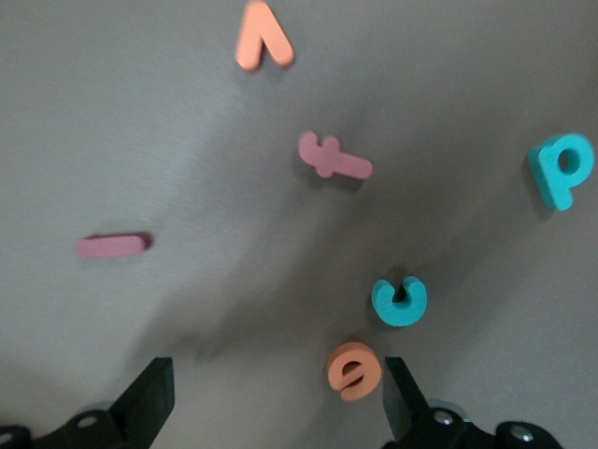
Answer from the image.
(1) Does the small orange foam letter at (x=353, y=367) have a width larger than 4.1 cm? Reply YES or NO.
Solution: NO.
(2) What's the distance to the small orange foam letter at (x=353, y=367) from the camera position?
Solution: 17.3 cm.
